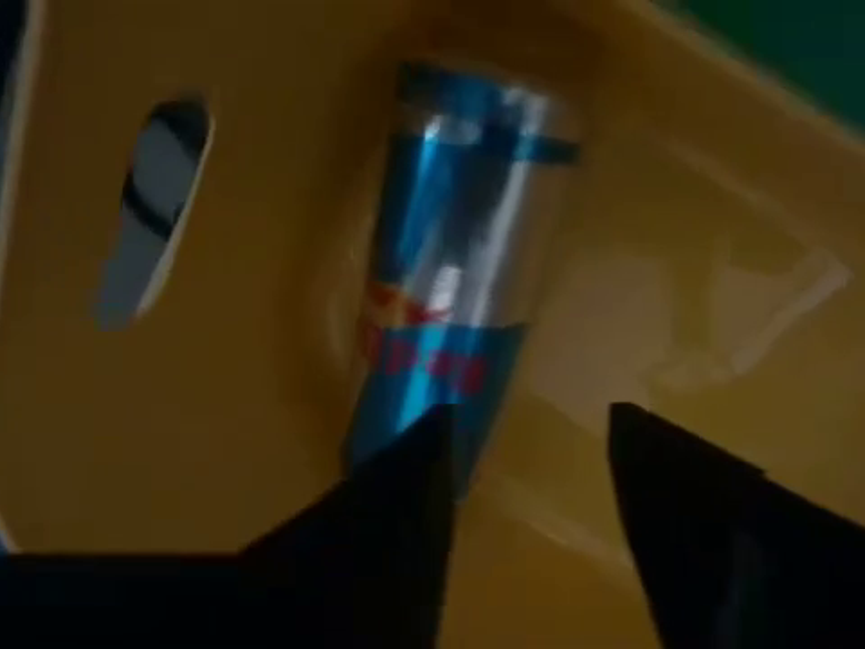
1. How far off are the gripper fingertips from the blue can at pixel <440, 296>? Spell it out.
seven centimetres
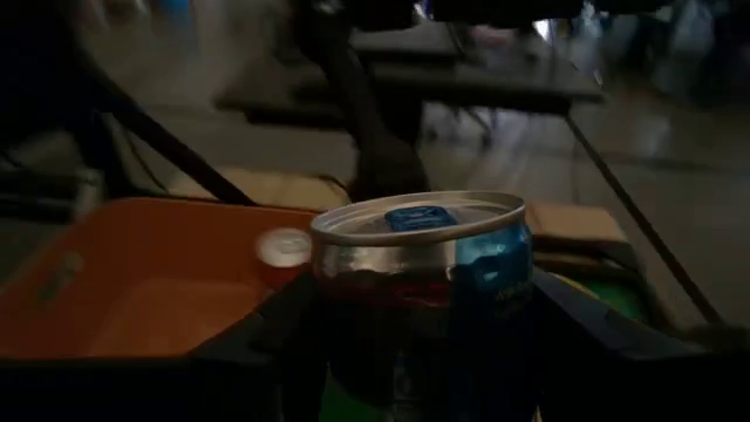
2. How far off are the gripper fingertips from the soda can at pixel <424, 272>? Spell it out.
four centimetres
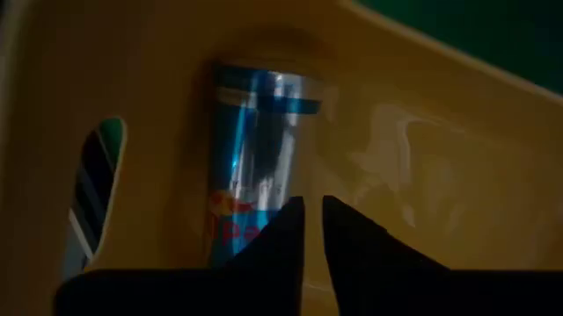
3. How far off are the gripper fingertips from the blue can at pixel <255, 167>? Spell it out.
four centimetres
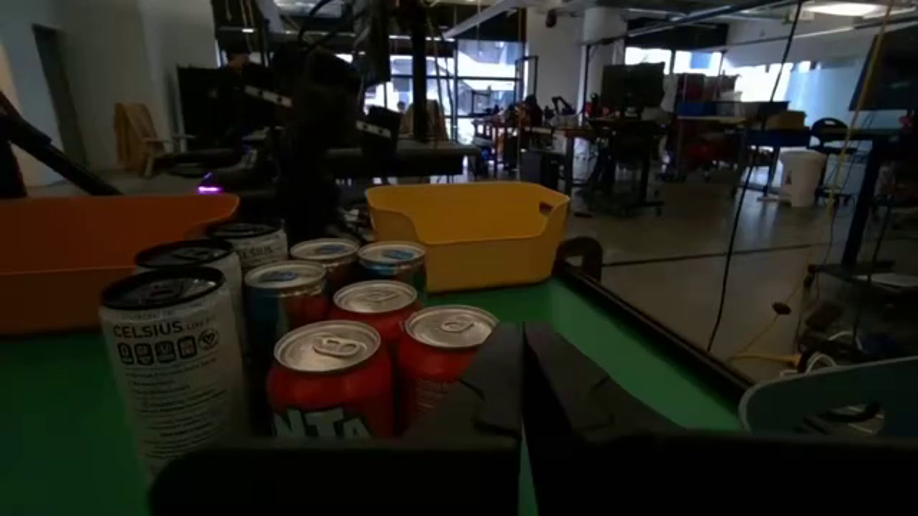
4. How far off are the gripper fingertips from the dark can at pixel <177, 376>? Spell it out.
nineteen centimetres
